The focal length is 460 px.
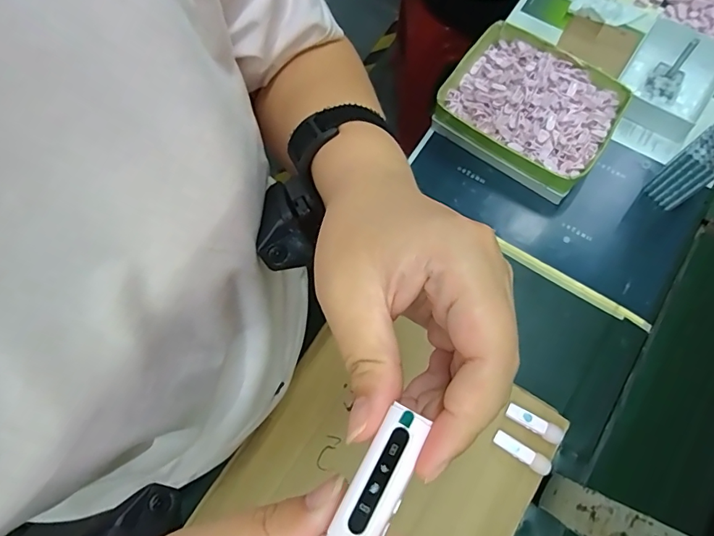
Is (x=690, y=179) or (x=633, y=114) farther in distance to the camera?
(x=633, y=114)

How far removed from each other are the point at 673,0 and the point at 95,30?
86.4cm

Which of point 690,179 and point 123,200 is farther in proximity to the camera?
point 690,179

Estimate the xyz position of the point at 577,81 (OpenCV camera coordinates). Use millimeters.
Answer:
(313, -265, 616)

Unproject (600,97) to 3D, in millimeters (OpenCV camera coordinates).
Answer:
(348, -243, 616)

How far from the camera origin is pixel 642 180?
62.0 centimetres

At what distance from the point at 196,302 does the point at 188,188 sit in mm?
60

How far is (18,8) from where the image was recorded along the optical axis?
159 millimetres

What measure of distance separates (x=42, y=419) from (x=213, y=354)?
85mm

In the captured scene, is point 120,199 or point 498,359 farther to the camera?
point 120,199

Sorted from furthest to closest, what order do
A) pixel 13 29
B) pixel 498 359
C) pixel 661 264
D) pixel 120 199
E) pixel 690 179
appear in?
1. pixel 661 264
2. pixel 690 179
3. pixel 120 199
4. pixel 13 29
5. pixel 498 359

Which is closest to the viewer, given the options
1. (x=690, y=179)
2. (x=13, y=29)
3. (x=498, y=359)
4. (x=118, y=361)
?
(x=498, y=359)

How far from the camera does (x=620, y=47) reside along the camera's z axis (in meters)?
0.689

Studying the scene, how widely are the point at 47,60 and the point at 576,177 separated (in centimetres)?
56.9

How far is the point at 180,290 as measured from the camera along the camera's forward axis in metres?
0.232

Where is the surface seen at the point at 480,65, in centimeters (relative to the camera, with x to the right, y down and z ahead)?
(19.1, -31.0, 67.9)

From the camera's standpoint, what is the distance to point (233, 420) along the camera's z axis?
0.345 meters

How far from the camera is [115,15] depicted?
176 mm

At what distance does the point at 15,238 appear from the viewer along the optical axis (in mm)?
179

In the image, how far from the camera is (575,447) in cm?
53.1

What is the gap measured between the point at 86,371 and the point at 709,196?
744mm

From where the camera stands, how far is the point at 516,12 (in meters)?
0.738

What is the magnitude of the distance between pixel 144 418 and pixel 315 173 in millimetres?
152
